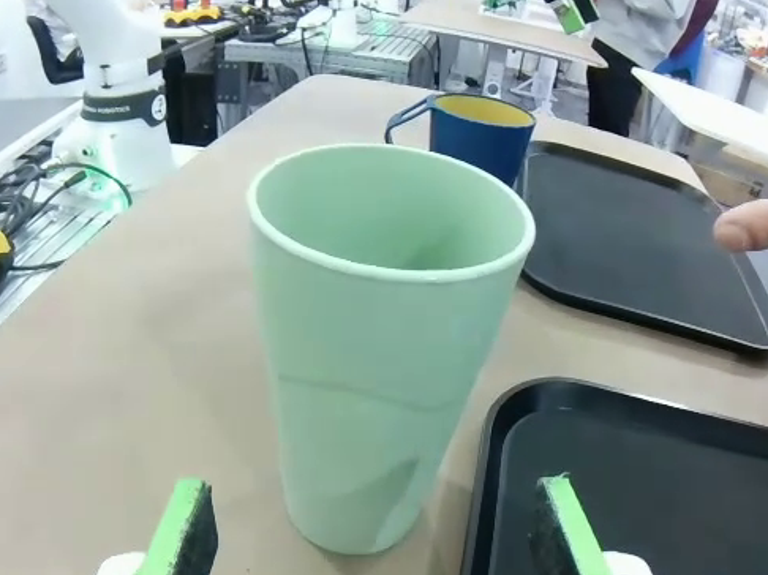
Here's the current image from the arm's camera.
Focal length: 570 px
A grasp on the mint-green cup requires a jaw opening of about 2.8 inches.
Of the mint-green cup and the blue mug, the one in front from the camera's view is the mint-green cup.
